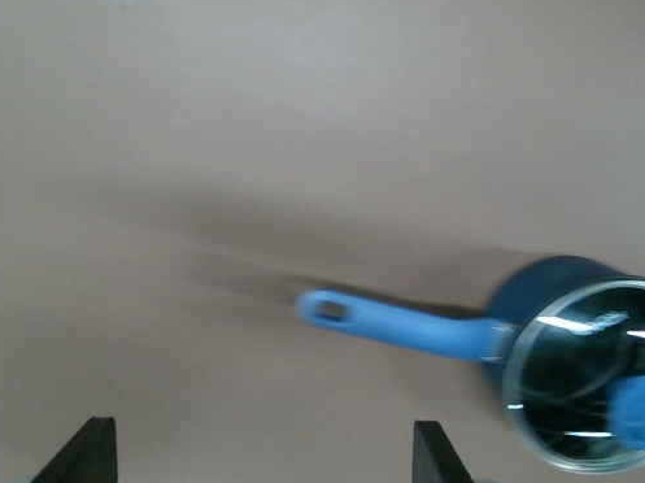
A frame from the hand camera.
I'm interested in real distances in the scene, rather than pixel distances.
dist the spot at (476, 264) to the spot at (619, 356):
15.2 centimetres
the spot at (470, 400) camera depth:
50.6 centimetres
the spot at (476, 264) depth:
47.2 centimetres
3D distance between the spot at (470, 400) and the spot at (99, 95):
44.6 centimetres
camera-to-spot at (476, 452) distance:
52.1 centimetres
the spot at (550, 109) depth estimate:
44.3 centimetres
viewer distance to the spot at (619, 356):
46.7 centimetres
